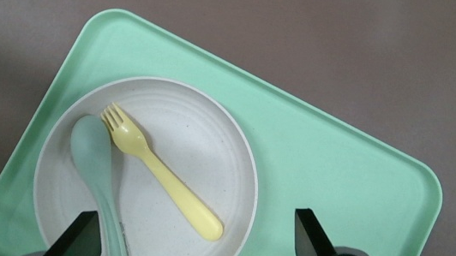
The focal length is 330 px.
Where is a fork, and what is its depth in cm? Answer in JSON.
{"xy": [127, 134], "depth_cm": 29.9}
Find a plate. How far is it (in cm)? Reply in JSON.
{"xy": [194, 134], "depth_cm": 31.5}
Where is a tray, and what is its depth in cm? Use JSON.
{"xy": [375, 199], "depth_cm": 31.3}
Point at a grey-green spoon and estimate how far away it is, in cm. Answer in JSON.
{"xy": [91, 141], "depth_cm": 29.0}
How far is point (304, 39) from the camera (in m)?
0.331
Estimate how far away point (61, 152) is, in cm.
30.2
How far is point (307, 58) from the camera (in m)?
0.329
